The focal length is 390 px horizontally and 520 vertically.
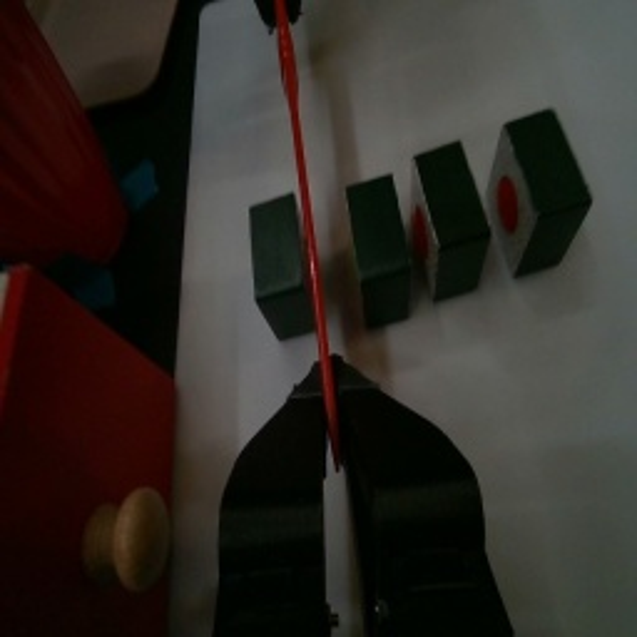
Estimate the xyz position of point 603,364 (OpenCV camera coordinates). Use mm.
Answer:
(116, 14, 155)

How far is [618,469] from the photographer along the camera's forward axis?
0.142 metres

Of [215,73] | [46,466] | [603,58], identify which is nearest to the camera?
[46,466]

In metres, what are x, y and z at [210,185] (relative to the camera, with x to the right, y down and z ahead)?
(-0.068, -0.063, 0.238)

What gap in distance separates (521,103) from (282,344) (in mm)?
162

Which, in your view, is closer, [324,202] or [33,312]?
[33,312]

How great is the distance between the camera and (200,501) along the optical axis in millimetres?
174

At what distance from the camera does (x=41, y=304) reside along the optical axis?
0.378 feet

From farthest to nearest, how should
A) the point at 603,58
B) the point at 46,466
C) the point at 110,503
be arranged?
the point at 603,58, the point at 110,503, the point at 46,466

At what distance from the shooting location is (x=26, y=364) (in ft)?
0.354

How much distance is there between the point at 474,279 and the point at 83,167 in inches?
7.94

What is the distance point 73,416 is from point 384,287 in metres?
0.115

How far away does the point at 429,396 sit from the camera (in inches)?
6.55

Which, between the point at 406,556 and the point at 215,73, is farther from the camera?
the point at 215,73

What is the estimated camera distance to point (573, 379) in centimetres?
15.6

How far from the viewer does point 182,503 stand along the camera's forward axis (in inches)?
6.91

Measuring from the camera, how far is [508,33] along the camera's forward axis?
22.5 centimetres

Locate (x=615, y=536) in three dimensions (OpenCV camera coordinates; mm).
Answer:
(106, 58, 136)

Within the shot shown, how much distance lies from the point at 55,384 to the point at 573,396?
188 millimetres

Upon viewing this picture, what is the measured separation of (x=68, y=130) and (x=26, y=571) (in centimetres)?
15.8

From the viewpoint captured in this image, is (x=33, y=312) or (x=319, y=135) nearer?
(x=33, y=312)

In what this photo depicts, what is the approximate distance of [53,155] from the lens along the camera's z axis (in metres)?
0.184

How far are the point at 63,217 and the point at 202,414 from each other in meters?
0.108
